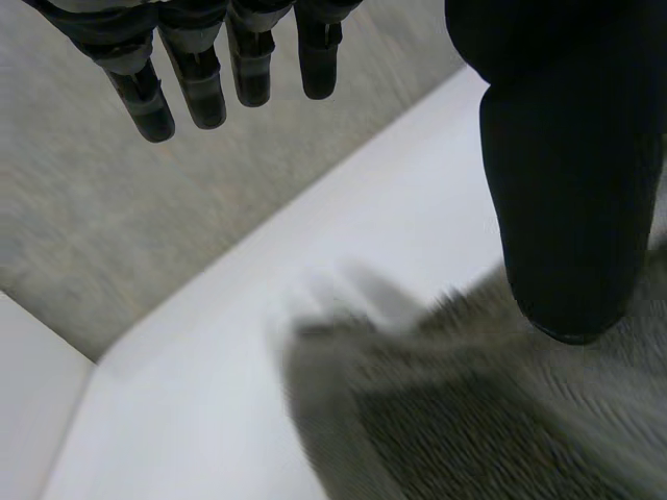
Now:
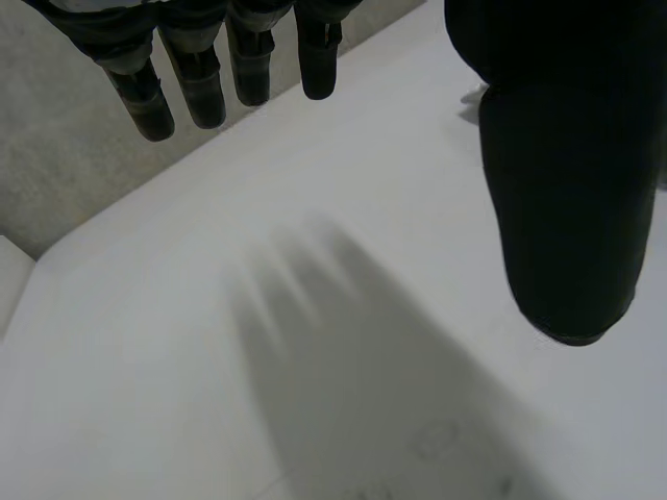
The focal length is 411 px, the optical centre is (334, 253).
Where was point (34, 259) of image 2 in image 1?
[94, 362]
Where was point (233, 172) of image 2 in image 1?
[302, 251]
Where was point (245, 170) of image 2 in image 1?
[315, 248]
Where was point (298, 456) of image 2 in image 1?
out of view
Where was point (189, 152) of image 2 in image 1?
[249, 232]
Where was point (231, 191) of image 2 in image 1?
[303, 274]
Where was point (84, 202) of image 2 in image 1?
[144, 295]
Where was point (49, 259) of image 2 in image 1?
[109, 360]
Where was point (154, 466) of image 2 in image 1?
out of view
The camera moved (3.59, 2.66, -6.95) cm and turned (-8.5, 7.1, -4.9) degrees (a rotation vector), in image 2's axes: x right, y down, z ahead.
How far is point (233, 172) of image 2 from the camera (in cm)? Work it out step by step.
Match in image 1: (302, 251)
Lens distortion: small
Without the rotation = (302, 251) rotated by (8.5, -7.1, 4.9) degrees = (252, 184)
Disparity in x = 252 − 233 = 19 px
Pixels from centre = 252 − 334 = -82 px
Depth = (focal length × move right − pixels from centre × move ahead) / disparity = (411 × 3.59 − (-82) × (-6.95)) / 19 = (1475.49 − 569.9) / 19 = 905.59 / 19 = 47.7 cm
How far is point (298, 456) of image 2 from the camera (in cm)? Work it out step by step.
Match in image 1: out of view, so can't triangulate
Estimated depth ≈ 18.0 cm
